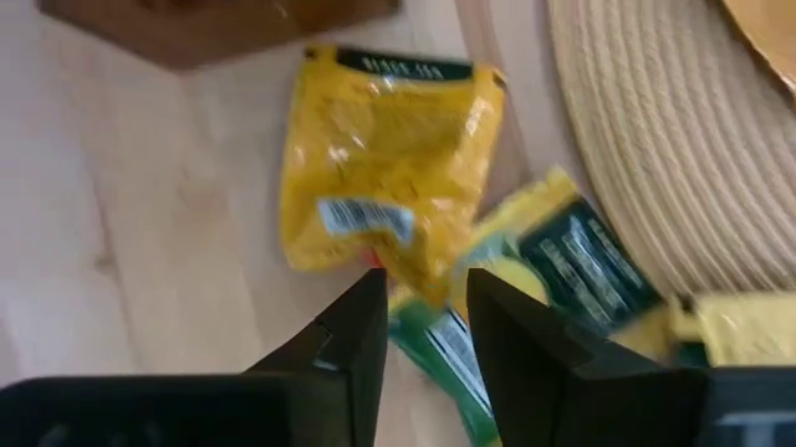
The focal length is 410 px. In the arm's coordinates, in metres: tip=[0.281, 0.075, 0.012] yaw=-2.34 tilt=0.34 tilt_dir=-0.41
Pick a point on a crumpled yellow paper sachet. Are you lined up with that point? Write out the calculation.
Crumpled yellow paper sachet: pixel (387, 168)
Where the gripper would land: (435, 288)
Offset right in the picture ~ -0.014 m
Offset up in the picture ~ 0.033 m
Picture right, in the arm's axes = (cos(yaw), sin(yaw)) = (cos(-2.34), sin(-2.34)) = (-0.696, -0.718)
Picture up, in the arm's axes = (-sin(yaw), cos(yaw)) = (0.718, -0.696)
Move = offset right * picture right + offset up * picture up = -0.014 * (-0.696, -0.718) + 0.033 * (0.718, -0.696) = (0.033, -0.013) m
Target = tip + move = (0.281, 0.075) + (0.033, -0.013) = (0.314, 0.062) m
Distance to move = sqrt(0.033**2 + (-0.013)**2) = 0.035 m
Lined up (within 0.02 m)? 0.035 >= 0.02, so no
